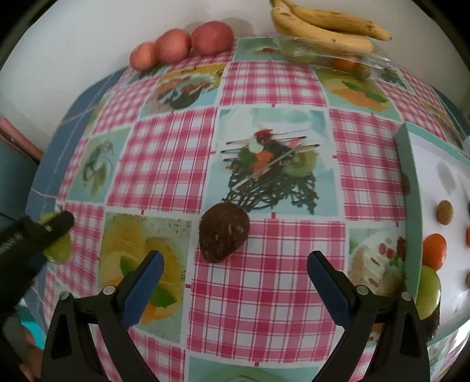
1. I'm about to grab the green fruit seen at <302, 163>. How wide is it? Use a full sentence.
The real-world width of the green fruit seen at <302, 163> is close to 2 cm.
